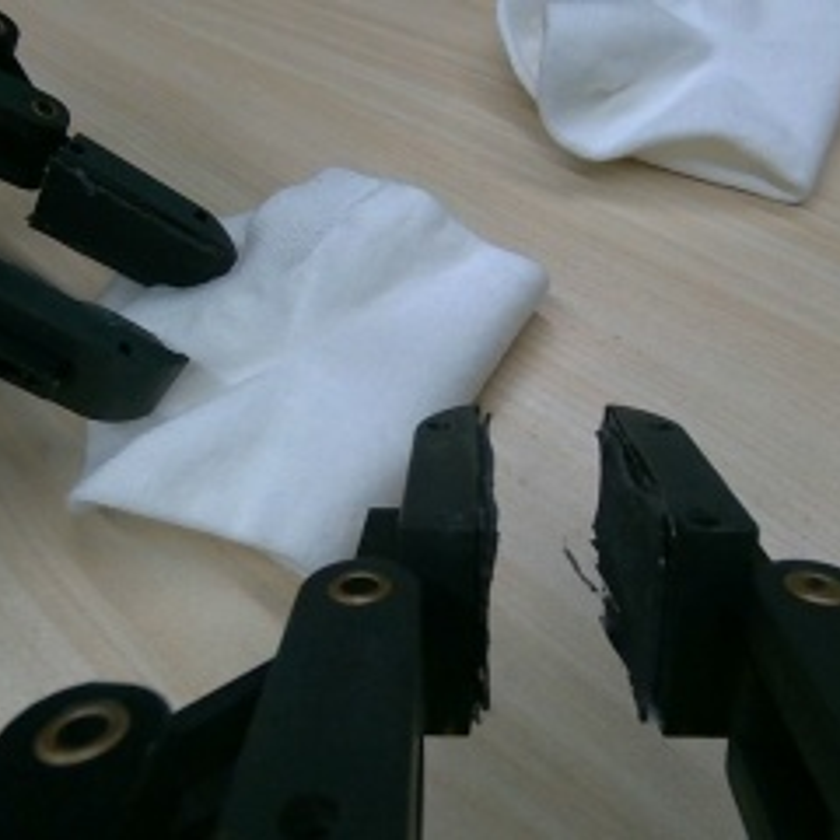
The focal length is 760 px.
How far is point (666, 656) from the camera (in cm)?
7.5
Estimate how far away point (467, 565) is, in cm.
7.2
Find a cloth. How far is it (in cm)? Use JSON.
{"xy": [348, 334], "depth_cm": 15.7}
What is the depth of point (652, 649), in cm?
7.7
